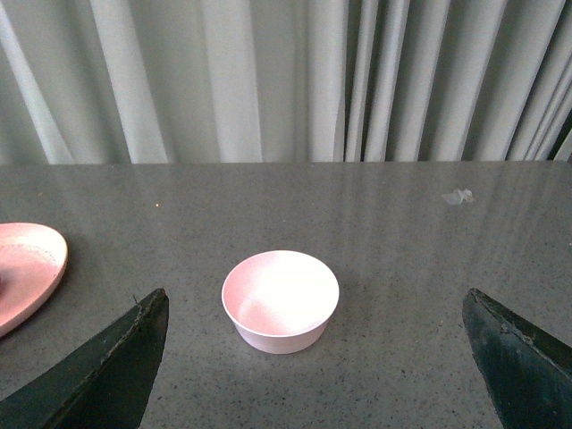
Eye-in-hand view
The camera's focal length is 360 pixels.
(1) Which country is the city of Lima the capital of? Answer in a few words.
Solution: Peru
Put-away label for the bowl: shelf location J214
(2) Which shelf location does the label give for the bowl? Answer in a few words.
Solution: Shelf location J214
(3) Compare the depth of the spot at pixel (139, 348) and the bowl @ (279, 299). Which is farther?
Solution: That would be the bowl @ (279, 299).
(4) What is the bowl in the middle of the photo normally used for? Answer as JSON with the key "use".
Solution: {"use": "holding food"}
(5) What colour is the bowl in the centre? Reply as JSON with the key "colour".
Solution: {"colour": "pink"}
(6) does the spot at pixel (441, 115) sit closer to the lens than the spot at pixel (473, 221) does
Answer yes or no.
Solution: no
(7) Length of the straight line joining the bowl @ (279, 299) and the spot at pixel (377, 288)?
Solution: Somewhere around 11.9 cm.
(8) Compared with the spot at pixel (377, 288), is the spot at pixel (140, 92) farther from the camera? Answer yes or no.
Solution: yes
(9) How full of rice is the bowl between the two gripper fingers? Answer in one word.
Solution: Empty
